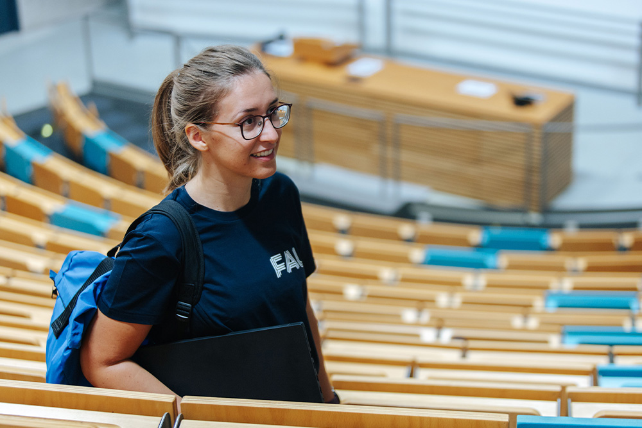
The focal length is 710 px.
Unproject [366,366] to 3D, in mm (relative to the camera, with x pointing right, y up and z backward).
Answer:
(184, -613, -2863)

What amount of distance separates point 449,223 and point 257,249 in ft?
17.6

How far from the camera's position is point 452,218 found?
6.92m

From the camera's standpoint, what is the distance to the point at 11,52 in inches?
429

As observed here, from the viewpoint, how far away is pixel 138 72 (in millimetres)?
9172

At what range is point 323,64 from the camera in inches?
332

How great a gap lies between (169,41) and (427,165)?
392cm

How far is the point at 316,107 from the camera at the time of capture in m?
7.70

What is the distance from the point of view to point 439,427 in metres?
1.36

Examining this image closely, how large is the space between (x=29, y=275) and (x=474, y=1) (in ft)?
28.6

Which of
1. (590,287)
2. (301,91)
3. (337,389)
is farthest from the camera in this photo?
(301,91)

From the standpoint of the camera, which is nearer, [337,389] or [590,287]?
[337,389]

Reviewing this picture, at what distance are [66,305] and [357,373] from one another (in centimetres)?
143

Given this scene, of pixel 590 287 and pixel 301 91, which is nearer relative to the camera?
pixel 590 287

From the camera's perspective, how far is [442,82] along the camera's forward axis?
7852 millimetres

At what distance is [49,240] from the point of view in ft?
13.5

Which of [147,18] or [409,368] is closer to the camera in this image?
[409,368]

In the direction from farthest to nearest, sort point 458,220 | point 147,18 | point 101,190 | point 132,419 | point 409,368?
point 147,18 > point 458,220 > point 101,190 > point 409,368 > point 132,419

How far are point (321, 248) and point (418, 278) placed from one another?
817 mm

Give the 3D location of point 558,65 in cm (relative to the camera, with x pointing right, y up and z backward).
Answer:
(343, 216, -1033)

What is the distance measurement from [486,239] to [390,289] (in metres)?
1.63

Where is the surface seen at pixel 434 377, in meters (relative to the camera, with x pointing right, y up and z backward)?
(0.42, -0.61, -2.65)

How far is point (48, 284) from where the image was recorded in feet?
11.5
